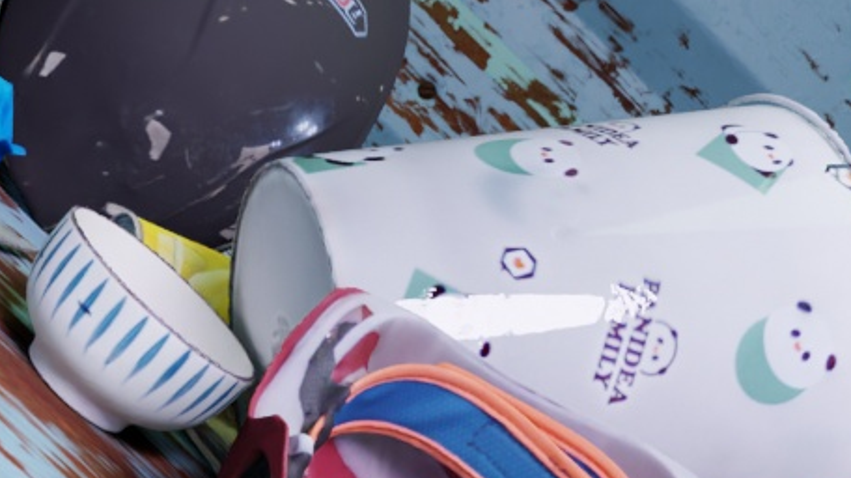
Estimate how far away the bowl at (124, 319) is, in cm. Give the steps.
Edge pixels: (48, 234), (223, 409)
Actual size ≈ 11.5 cm
Size in pixels = √((223 − 48)² + (409 − 234)²) = 247 px
Focal length ≈ 1710 px
Distance from the camera = focal length × actual size / size in pixels = 1710 × 11.5 / 247 = 79.6 cm
